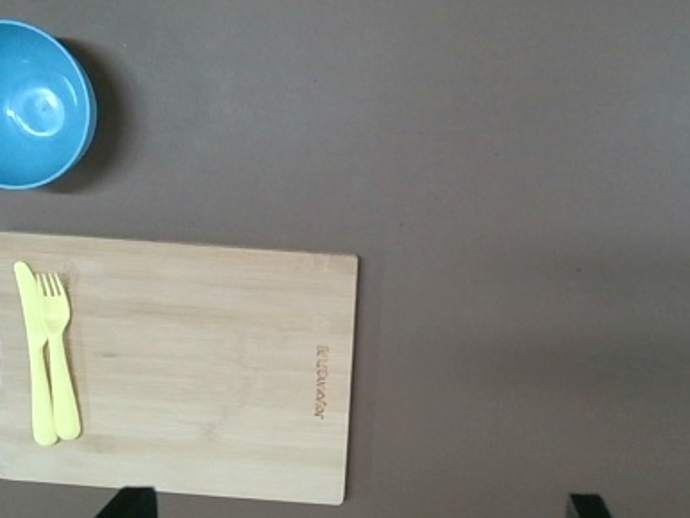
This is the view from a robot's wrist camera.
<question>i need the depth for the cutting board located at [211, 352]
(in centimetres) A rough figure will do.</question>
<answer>63 centimetres</answer>
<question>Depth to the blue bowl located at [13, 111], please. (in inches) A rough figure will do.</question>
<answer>23 inches</answer>
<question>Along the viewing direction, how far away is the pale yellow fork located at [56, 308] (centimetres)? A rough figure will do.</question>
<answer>62 centimetres</answer>
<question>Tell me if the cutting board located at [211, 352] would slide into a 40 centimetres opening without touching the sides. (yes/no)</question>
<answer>Yes</answer>
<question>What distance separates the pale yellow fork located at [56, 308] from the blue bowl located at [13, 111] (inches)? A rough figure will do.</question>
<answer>7 inches</answer>
